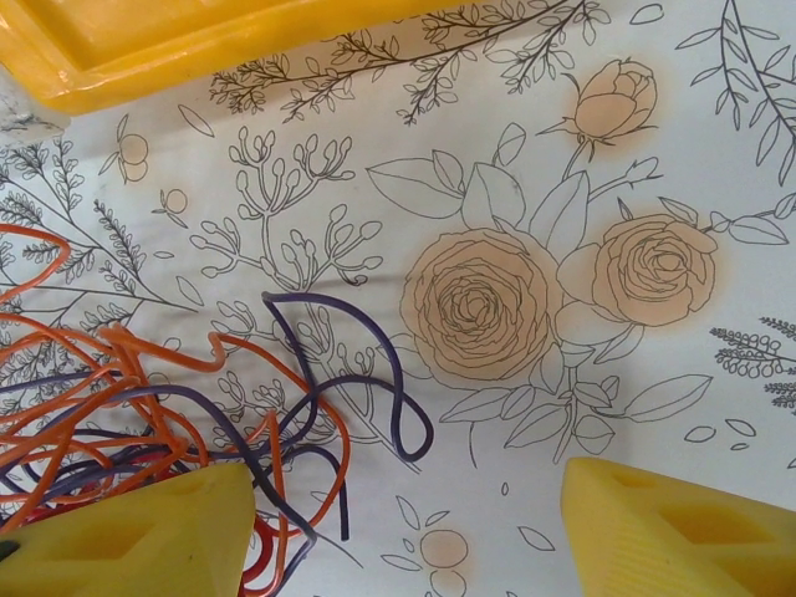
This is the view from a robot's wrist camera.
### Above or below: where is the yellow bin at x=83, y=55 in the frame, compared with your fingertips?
above

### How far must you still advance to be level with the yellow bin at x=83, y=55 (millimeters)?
40 millimeters

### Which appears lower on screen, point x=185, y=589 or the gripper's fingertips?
point x=185, y=589

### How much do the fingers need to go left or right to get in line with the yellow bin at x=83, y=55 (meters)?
0.066 meters left

